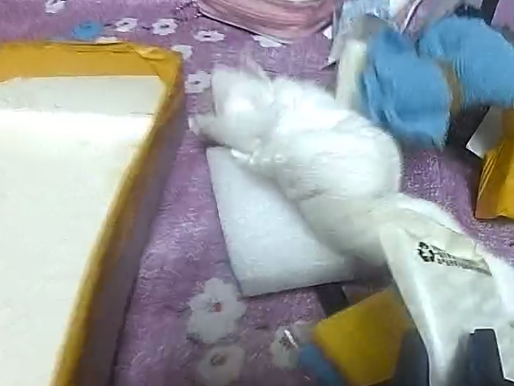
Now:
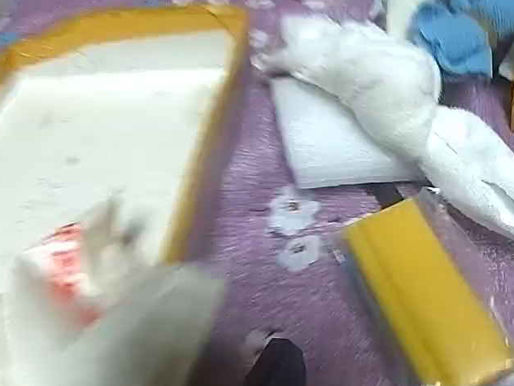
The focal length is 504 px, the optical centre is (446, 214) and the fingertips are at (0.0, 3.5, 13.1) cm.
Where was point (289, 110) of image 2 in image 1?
[220, 185]
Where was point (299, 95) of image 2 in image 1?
[233, 169]
